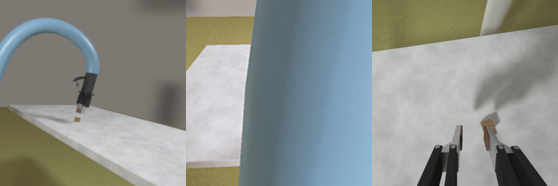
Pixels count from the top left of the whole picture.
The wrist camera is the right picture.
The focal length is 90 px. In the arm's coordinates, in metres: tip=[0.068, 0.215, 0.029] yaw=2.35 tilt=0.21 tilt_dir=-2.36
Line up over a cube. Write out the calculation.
Cube: pixel (488, 123)
Spot straight below the gripper: (471, 121)
Offset right in the image ≈ 0.030 m
Offset up in the image ≈ 0.002 m
Image right, in the arm's axes = (cos(yaw), sin(yaw)) = (cos(2.35), sin(2.35)) = (-0.703, 0.711)
Image up, in the arm's axes = (-sin(yaw), cos(yaw)) = (-0.711, -0.703)
Move = offset right · image right + offset up · image up = 0.030 · (-0.703, 0.711) + 0.002 · (-0.711, -0.703) = (-0.023, 0.020) m
Goal = tip + move = (0.068, 0.215) + (-0.023, 0.020) = (0.045, 0.235) m
Length of the move = √((-0.023)² + 0.020²) = 0.030 m
Already lined up (within 0.02 m)? 0.030 ≥ 0.02, so no
